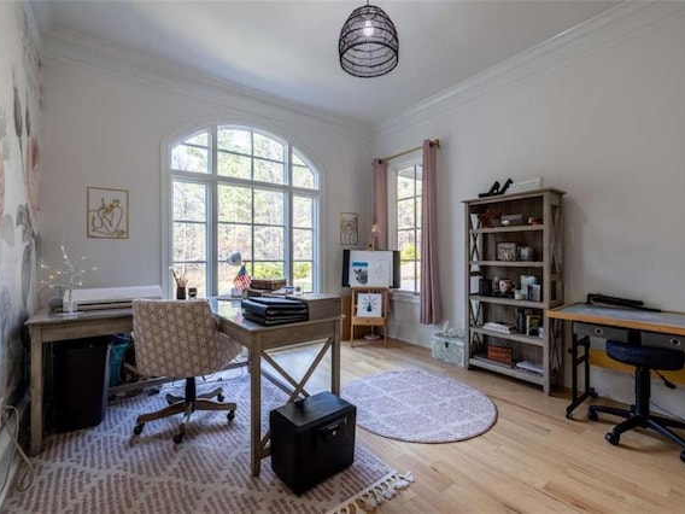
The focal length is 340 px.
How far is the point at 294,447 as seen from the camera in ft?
5.35

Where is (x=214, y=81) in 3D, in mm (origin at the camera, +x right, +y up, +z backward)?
(-1358, 1864, -3664)

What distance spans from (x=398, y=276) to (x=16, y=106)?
3795mm

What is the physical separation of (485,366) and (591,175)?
194 centimetres

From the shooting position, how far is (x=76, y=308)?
242 cm

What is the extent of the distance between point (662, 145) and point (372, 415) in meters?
2.92

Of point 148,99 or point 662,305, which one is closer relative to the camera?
point 662,305

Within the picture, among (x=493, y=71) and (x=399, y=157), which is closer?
(x=493, y=71)

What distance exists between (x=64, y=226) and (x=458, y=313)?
3.91m

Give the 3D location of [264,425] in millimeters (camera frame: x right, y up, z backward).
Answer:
(-530, -1155, -2357)

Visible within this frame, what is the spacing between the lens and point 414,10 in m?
2.56

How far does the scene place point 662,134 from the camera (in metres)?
2.45

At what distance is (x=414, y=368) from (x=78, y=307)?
288cm

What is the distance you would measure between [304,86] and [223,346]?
293cm

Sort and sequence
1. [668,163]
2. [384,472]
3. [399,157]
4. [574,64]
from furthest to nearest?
[399,157], [574,64], [668,163], [384,472]

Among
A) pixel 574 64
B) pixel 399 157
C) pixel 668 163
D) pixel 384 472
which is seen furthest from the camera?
pixel 399 157

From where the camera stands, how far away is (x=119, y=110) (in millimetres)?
3219

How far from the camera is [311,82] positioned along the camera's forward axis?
370cm

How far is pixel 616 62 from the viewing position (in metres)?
2.66

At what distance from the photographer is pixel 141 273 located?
130 inches

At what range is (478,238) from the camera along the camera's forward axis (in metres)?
3.45

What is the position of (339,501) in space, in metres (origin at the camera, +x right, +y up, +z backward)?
(-0.01, -1.15, -1.61)

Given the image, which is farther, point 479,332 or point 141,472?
point 479,332
